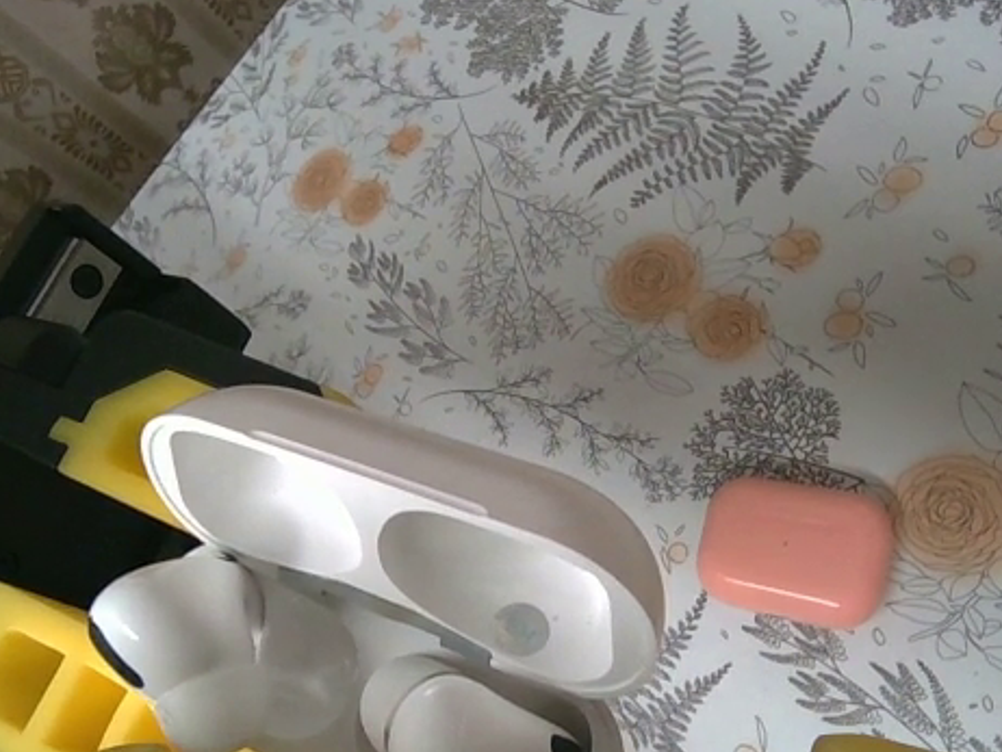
If you cut the photo in half but wanted to keep the coral-pink pebble-like case at pixel (797, 553), which half would you throw away, left or right?
Left
Would lifting the coral-pink pebble-like case at pixel (797, 553) straight up in the picture leave it on the right side of the image?
Yes
